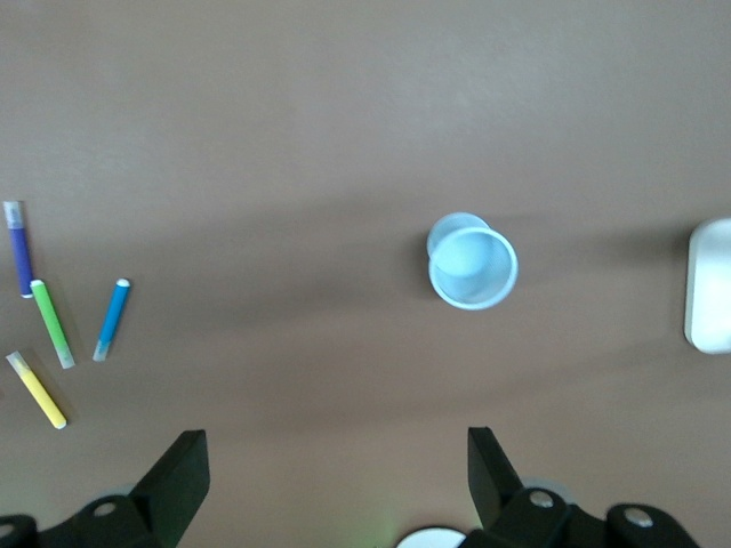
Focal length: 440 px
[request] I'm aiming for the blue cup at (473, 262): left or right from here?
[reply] right
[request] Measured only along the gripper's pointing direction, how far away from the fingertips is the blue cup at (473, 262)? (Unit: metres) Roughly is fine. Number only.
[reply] 0.39
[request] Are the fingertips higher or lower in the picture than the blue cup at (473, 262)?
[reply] lower
